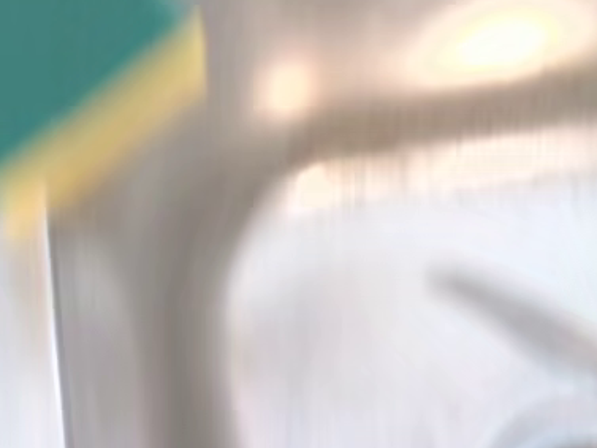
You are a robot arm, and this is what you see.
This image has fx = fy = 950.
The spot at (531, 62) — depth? Around 475 mm.
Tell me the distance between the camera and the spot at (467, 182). Roughly 463 mm.
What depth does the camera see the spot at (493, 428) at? That's 439 mm.
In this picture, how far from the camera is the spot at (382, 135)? 467 mm or so.
